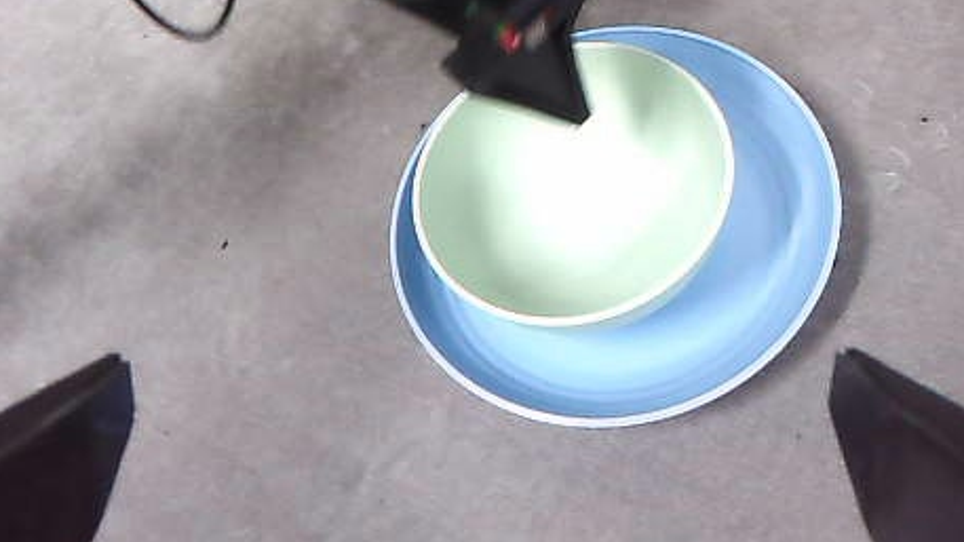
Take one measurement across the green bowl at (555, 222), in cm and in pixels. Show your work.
Physical size ≈ 13.5 cm
Edge pixels: (430, 258), (726, 126)
Size in pixels = √((726 − 430)² + (258 − 126)²) = 324 px
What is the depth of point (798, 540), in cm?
35.2
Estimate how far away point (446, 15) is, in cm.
34.4
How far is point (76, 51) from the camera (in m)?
0.613
